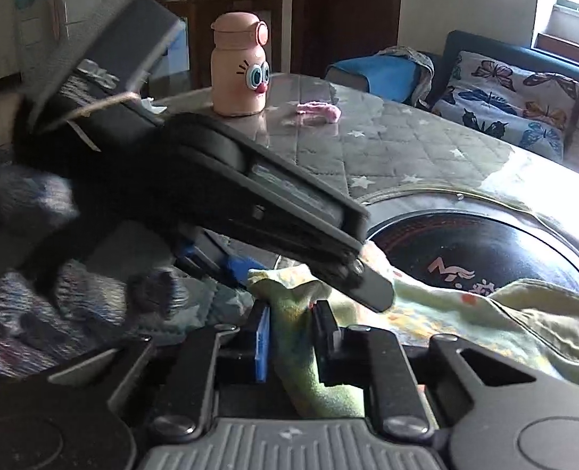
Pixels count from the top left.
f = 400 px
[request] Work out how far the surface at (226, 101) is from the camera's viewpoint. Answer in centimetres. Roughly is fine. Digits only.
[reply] 55
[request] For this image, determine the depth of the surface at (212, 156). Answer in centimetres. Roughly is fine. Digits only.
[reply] 14
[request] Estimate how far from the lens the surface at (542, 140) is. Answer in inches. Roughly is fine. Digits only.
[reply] 50
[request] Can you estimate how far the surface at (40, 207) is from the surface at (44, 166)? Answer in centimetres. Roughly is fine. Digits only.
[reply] 2
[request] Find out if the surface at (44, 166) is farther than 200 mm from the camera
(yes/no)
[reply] no
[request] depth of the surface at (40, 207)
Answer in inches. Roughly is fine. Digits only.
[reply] 5
